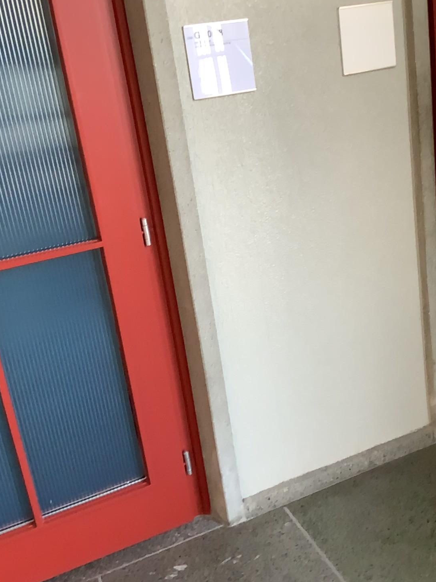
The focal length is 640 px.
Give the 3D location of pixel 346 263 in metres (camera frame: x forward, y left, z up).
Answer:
(2.31, -0.47, 0.10)

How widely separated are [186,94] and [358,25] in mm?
651

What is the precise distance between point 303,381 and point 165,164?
3.15 ft

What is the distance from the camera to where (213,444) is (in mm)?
2307

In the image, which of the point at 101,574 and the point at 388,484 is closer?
the point at 101,574

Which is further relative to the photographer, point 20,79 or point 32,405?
point 32,405

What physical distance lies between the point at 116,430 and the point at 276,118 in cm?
117

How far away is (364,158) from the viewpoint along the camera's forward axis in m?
2.23

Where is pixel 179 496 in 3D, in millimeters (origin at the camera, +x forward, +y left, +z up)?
(2394, 136, -743)

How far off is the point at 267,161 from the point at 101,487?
4.10ft

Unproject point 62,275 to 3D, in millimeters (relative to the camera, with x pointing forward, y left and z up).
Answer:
(2017, 483, 47)

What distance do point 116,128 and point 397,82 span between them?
3.28ft

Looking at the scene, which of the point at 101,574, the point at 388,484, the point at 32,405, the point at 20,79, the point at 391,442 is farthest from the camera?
the point at 391,442

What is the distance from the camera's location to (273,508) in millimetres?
2414

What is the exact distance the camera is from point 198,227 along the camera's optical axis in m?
2.06

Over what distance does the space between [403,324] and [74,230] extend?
1297 millimetres

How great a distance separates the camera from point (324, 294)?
7.59 feet

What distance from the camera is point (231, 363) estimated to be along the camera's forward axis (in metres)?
2.25

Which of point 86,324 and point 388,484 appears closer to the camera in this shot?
point 86,324

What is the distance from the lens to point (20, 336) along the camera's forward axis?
2.00 m

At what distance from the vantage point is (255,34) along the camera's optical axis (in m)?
1.97

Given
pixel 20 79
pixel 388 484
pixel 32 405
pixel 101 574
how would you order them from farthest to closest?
pixel 388 484 → pixel 101 574 → pixel 32 405 → pixel 20 79

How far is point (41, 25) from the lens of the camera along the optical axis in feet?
5.91
